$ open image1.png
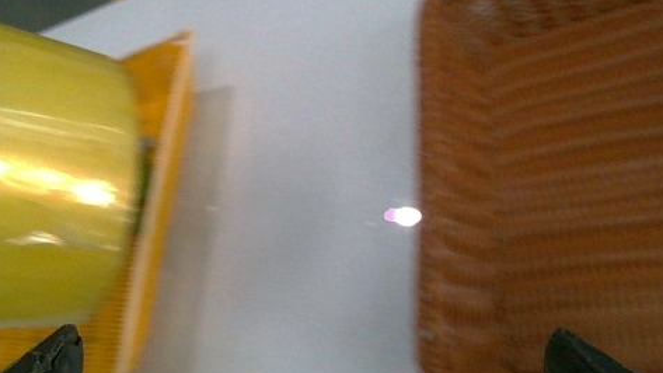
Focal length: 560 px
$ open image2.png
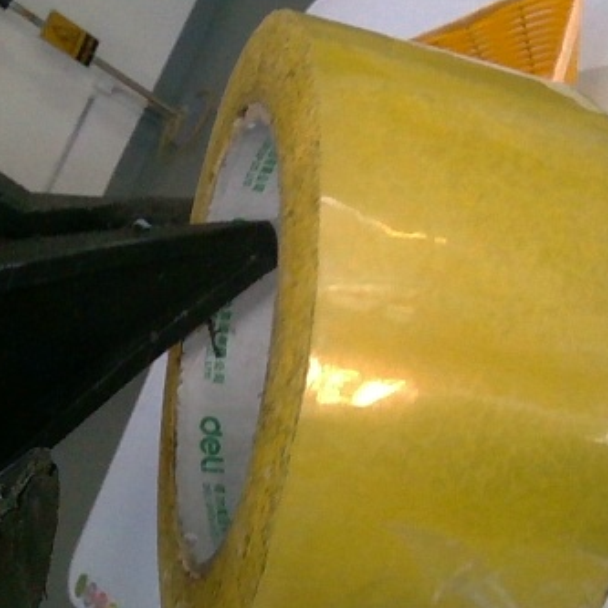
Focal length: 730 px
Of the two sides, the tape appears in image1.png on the left.
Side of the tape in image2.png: right.
